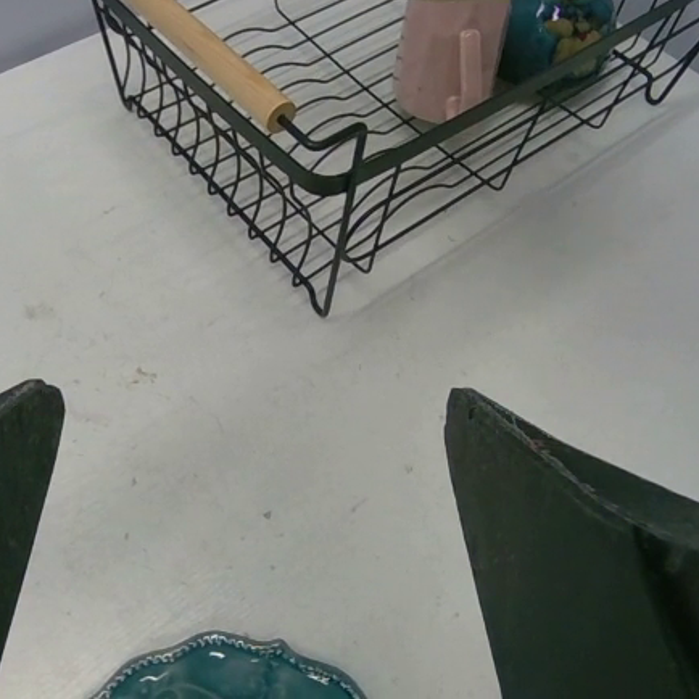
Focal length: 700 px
The horizontal offset in the image from the tool tip to the teal scalloped plate at 223,665 is 21 millimetres to the left.
Along where the gripper points, the separation between its tips and the teal scalloped plate at 223,665 is 8 millimetres.
With the gripper as reference, the pink cup at 454,29 sits to the right.
